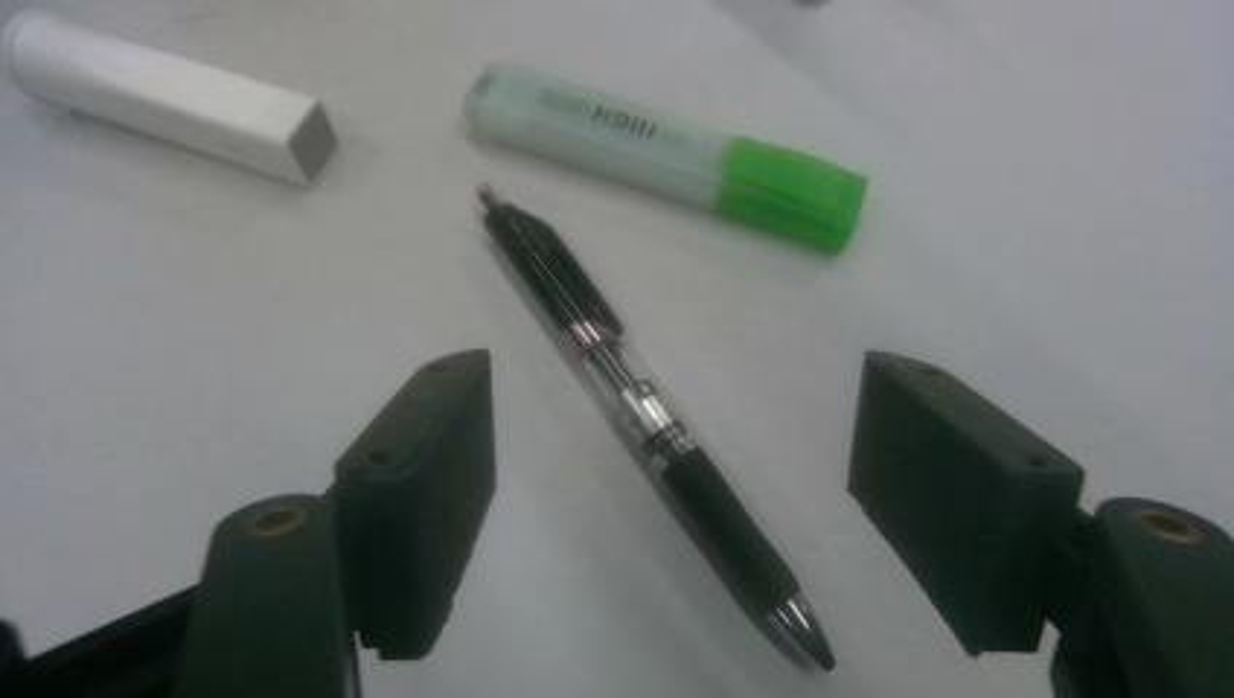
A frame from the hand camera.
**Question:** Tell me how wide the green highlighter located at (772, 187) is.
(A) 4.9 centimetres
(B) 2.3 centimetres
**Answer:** B

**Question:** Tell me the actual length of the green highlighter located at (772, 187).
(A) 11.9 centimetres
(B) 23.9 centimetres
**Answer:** A

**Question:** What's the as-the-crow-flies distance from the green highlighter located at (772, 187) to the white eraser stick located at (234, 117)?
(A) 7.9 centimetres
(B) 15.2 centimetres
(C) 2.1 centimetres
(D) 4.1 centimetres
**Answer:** B

